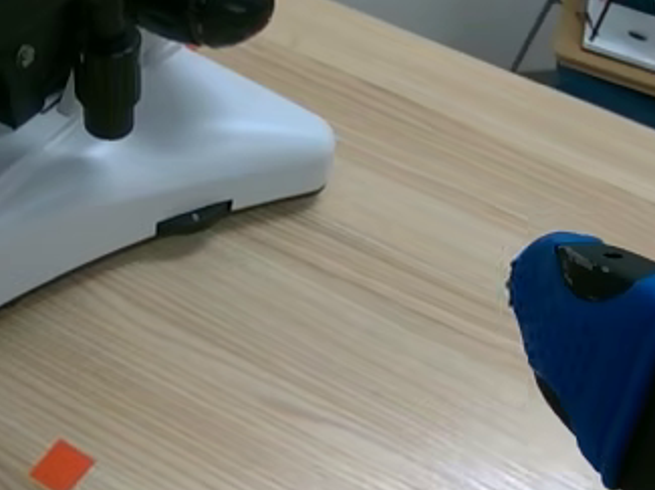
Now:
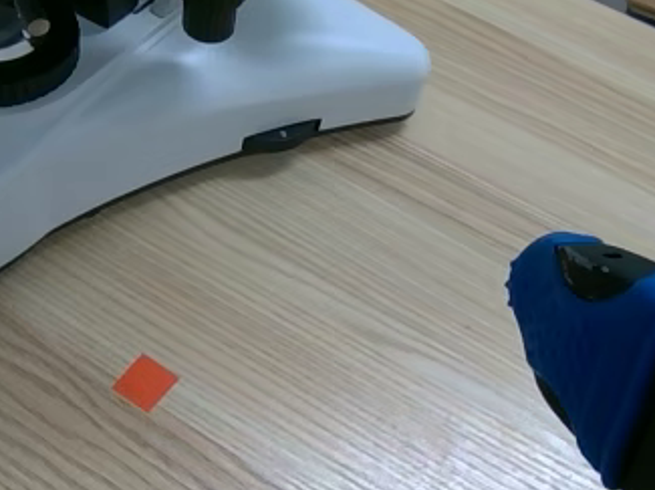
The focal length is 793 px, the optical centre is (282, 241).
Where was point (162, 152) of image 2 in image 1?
[75, 242]
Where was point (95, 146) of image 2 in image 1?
[5, 242]
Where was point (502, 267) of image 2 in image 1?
[411, 332]
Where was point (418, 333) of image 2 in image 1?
[330, 403]
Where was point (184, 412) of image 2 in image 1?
out of view
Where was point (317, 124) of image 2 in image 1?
[228, 205]
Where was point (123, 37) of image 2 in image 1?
[31, 137]
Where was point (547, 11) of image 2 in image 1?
[455, 80]
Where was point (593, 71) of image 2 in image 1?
[499, 136]
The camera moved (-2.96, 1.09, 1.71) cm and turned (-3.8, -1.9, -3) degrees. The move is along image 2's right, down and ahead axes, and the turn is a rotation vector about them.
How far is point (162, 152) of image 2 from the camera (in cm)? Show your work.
Same point in image 1: (75, 242)
Lens distortion: small
Corrected for the turn = (75, 242) rotated by (3.8, 1.9, 3) degrees = (104, 179)
Disparity in x = 104 - 162 = -58 px
Pixels from centre = 104 - 282 = -178 px
Depth = (focal length * move right - pixels from centre * move ahead) / disparity = (793 * (-2.96) - (-178) * 1.71) / (-58) = (-2347.28 - (-304.38)) / (-58) = -2042.9 / (-58) = 35.2 cm
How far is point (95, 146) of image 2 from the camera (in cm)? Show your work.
Same point in image 1: (5, 242)
Lens distortion: small
Corrected for the turn = (5, 242) rotated by (3.8, 1.9, 3) degrees = (35, 176)
Disparity in x = 35 - 95 = -60 px
Pixels from centre = 35 - 282 = -247 px
Depth = (focal length * move right - pixels from centre * move ahead) / disparity = (793 * (-2.96) - (-247) * 1.71) / (-60) = (-2347.28 - (-422.37)) / (-60) = -1924.91 / (-60) = 32.1 cm
